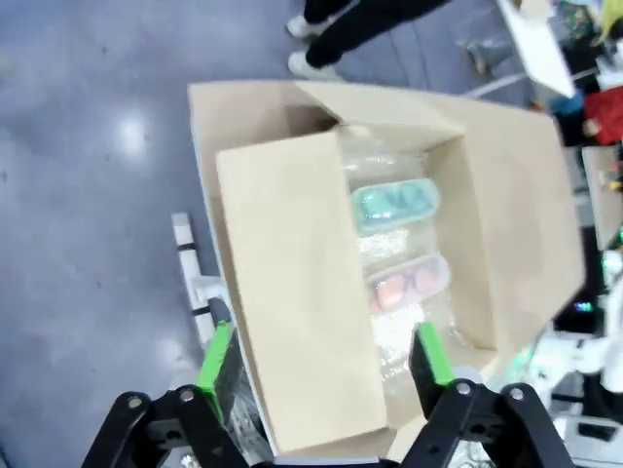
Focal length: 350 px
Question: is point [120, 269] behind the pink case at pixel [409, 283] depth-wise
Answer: yes

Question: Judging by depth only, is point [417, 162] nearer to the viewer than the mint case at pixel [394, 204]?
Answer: no

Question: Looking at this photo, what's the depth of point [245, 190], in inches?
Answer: 14.0 in or so.

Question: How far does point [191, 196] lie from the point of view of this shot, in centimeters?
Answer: Around 124.9 cm.

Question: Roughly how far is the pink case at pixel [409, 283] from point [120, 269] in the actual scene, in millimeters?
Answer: Just about 1003 mm.

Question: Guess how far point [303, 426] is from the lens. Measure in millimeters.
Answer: Roughly 353 mm from the viewpoint.

